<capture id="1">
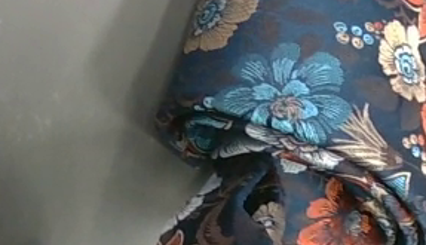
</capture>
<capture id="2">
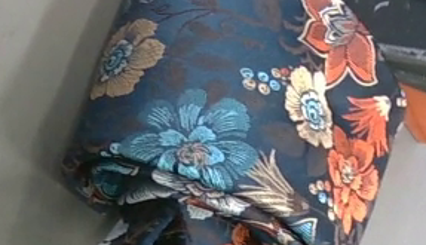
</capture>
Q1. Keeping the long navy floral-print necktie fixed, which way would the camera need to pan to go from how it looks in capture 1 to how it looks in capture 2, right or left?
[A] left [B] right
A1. B

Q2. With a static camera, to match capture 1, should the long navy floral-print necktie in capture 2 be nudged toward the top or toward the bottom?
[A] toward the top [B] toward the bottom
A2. A

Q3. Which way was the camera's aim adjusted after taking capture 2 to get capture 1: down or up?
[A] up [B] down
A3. B

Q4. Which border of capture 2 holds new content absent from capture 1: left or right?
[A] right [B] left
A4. A

